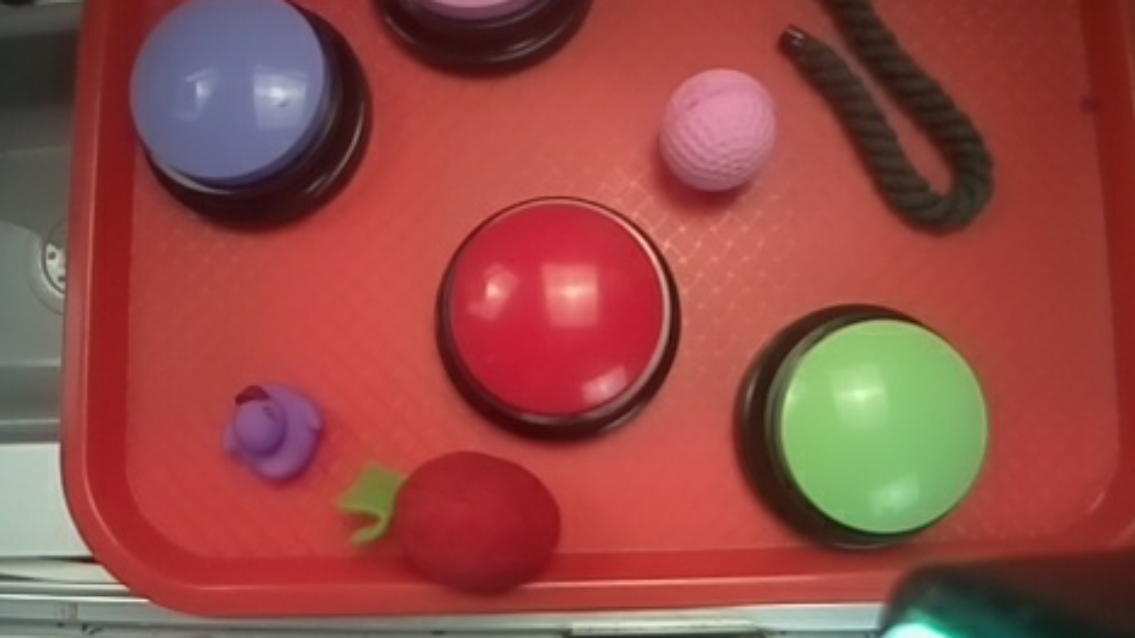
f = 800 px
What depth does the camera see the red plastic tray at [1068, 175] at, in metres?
roughly 0.303 m

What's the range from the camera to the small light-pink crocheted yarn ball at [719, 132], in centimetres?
roughly 26.2 cm

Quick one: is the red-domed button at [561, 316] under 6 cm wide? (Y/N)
N

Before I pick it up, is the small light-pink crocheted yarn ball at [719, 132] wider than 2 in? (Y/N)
N

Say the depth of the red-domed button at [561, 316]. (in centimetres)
roughly 26.2 cm

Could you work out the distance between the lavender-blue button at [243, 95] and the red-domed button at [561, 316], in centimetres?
roughly 13.4 cm

